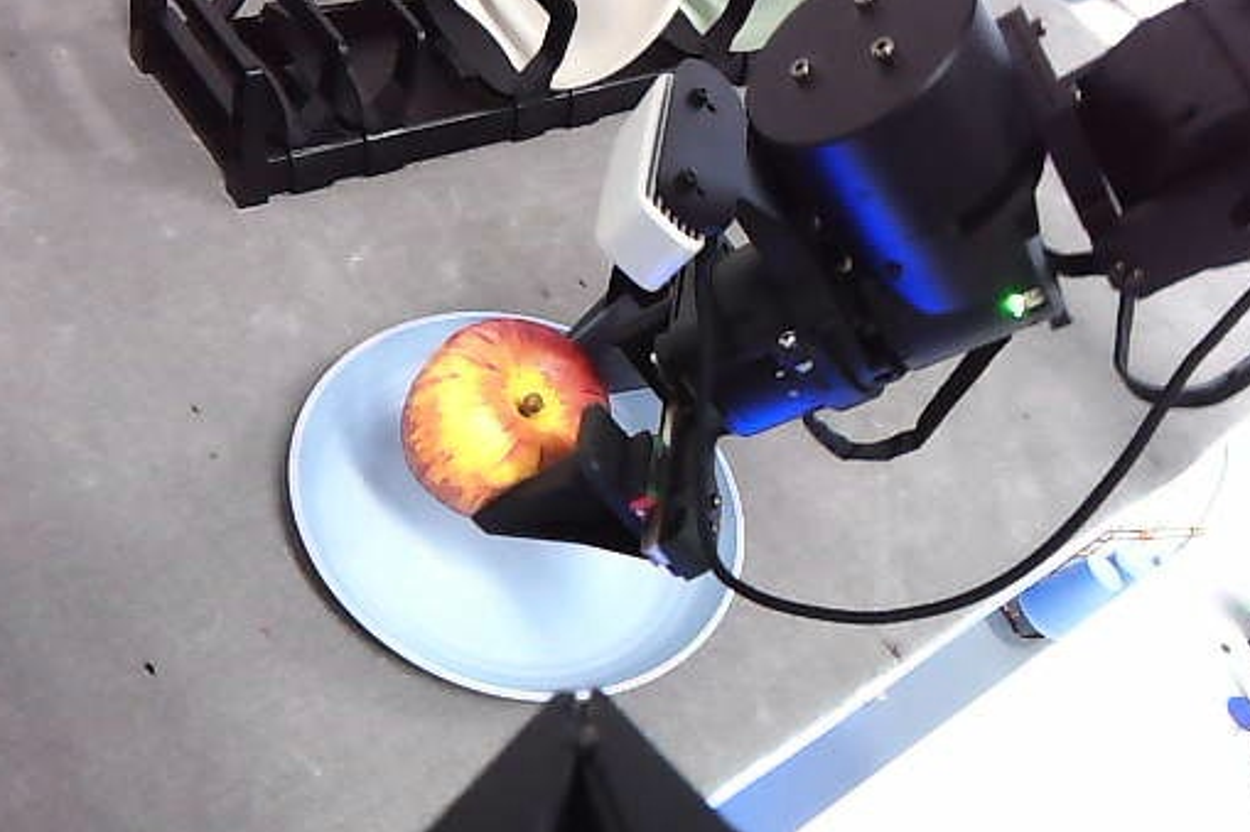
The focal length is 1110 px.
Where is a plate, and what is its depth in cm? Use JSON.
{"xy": [507, 617], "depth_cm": 46.0}
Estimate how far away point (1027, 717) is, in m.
0.68
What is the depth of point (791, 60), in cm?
31.1
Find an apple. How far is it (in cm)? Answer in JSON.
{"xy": [492, 413], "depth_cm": 40.2}
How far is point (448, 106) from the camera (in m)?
0.60
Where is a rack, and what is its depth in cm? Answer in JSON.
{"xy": [305, 94], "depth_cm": 57.4}
